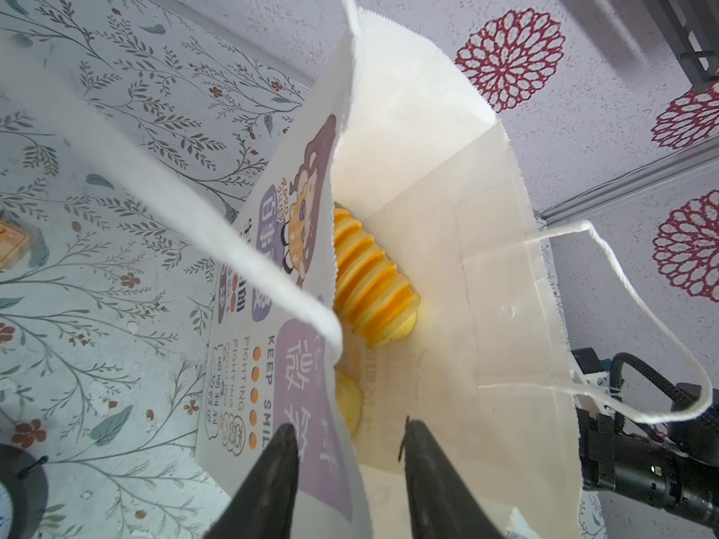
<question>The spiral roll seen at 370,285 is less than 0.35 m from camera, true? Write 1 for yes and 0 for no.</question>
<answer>1</answer>
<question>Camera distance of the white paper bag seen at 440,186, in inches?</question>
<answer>8.8</answer>
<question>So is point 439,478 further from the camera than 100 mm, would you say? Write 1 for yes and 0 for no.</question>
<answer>0</answer>
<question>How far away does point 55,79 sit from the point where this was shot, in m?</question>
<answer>0.295</answer>
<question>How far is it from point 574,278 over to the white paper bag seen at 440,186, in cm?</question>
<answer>75.6</answer>
